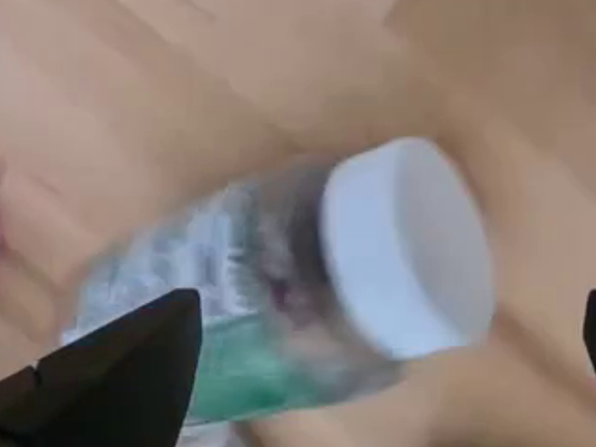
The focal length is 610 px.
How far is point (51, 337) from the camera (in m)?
0.28
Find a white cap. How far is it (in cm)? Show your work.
Location: (404, 229)
Edge pixels: (380, 145), (431, 352)
Size in pixels = sqrt((431 - 380)**2 + (352 - 145)**2) = 213 px
Physical size ~ 4.6 cm
Depth = focal length * physical size / size in pixels = 610 * 4.6 / 213 = 13.2 cm
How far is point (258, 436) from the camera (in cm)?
25.8
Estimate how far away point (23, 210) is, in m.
0.24
